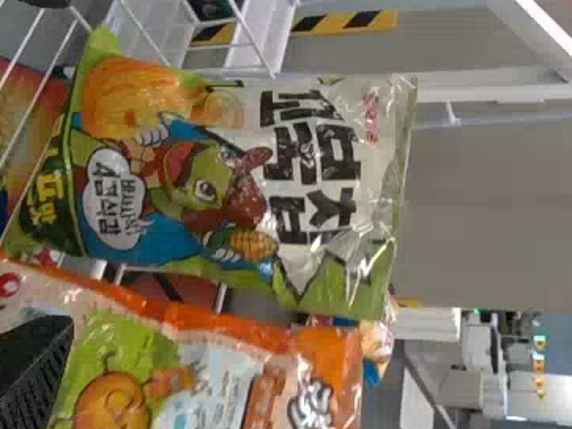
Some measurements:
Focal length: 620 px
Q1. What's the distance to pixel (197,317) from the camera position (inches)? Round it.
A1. 12 inches

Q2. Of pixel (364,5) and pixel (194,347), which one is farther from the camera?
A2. pixel (364,5)

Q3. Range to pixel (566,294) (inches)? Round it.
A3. 76 inches

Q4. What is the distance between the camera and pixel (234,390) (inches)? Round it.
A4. 12 inches

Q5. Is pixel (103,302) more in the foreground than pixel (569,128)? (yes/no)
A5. yes

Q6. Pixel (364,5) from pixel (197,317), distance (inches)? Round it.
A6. 72 inches

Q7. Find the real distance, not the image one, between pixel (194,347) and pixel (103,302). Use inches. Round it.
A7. 2 inches

